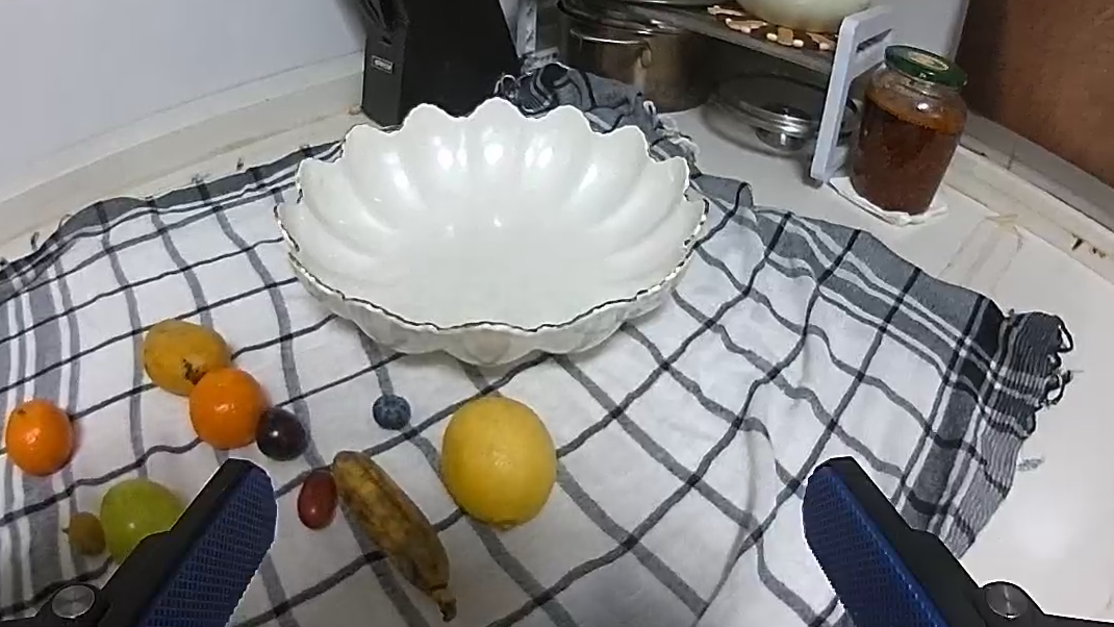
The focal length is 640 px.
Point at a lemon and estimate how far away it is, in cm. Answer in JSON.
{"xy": [497, 444], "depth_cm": 27.9}
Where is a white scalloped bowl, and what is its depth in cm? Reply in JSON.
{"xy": [490, 237], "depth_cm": 48.7}
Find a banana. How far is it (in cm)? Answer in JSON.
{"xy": [370, 496], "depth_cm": 27.8}
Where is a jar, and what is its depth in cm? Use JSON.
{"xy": [913, 115], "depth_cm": 48.4}
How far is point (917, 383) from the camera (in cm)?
36.6
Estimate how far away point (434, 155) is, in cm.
51.8
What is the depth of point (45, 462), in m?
0.283
